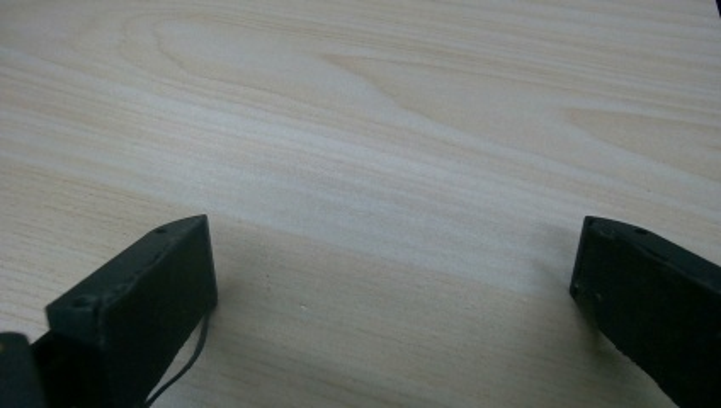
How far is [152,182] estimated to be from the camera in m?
0.113

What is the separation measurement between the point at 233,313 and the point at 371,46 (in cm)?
10.6

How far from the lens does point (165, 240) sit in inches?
2.74

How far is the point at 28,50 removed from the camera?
0.460ft

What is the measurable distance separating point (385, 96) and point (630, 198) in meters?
0.083

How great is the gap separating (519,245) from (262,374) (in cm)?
7.6

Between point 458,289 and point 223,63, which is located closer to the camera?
point 458,289

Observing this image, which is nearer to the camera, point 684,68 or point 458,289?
point 458,289

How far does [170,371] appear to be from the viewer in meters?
0.089

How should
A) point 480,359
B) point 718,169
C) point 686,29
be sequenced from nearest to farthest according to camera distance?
point 480,359, point 718,169, point 686,29

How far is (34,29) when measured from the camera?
0.476 ft

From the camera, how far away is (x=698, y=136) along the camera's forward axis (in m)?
0.120

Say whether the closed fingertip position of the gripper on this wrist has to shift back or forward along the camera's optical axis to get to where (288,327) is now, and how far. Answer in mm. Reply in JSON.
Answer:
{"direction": "back", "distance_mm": 19}

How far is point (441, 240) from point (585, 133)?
64 millimetres

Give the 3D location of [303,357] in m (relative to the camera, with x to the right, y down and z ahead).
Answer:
(-0.014, 0.037, 0.090)

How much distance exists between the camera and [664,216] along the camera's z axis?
0.352ft

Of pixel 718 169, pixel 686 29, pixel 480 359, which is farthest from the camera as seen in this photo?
pixel 686 29

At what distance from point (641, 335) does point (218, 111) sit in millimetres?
129

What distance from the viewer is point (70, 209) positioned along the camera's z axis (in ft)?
0.358

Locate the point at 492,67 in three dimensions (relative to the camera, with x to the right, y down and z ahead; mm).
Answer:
(49, -51, 135)

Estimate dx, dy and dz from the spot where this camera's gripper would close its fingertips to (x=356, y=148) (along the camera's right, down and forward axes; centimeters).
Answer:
(-1.0, -2.6, 0.6)

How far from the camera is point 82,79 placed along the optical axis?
0.437 ft

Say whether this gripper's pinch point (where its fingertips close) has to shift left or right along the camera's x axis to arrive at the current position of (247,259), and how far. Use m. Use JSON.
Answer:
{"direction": "left", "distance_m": 0.040}

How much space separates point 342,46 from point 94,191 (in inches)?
3.84

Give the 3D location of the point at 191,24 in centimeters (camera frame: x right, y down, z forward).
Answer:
(-6.7, -7.2, 14.6)

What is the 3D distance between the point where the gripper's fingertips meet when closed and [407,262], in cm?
1.4

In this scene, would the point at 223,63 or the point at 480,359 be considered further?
the point at 223,63
